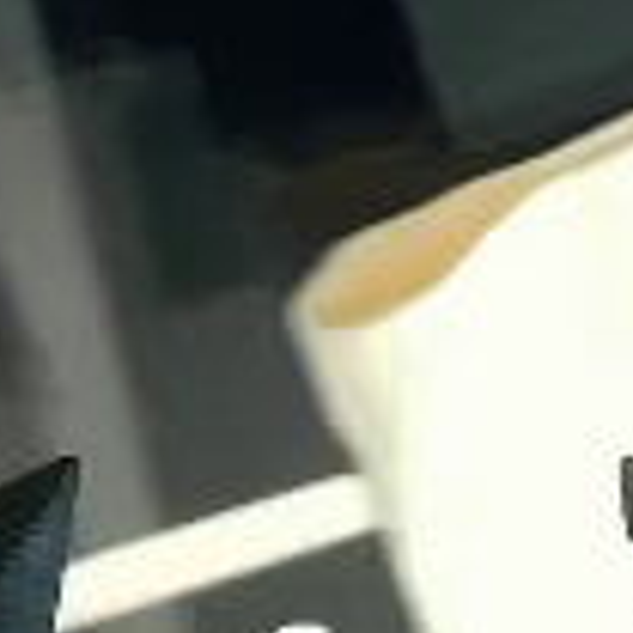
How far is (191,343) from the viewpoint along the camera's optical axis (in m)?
0.19

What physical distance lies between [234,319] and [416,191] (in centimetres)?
2.9

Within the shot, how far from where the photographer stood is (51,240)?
0.18m

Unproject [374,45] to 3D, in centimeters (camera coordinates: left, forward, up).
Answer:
(-0.7, 17.5, 3.3)

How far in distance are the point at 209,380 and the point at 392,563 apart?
49 millimetres

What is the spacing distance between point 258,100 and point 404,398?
51mm

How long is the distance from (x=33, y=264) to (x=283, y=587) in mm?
70

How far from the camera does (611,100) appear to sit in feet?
0.63

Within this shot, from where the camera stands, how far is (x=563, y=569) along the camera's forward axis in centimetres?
23.4

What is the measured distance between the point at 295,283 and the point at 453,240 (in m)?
0.02

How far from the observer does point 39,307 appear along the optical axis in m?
0.18

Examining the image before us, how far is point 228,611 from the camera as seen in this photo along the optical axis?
21.9cm

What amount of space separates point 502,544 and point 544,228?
0.06 m

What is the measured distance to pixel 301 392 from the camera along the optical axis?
201 mm

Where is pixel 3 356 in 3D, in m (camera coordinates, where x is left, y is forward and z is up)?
(0.039, 0.184, -0.005)

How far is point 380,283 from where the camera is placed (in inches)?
7.61

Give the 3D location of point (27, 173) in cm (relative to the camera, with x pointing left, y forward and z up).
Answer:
(3.4, 17.1, 1.7)

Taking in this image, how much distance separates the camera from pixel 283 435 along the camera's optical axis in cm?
20.4
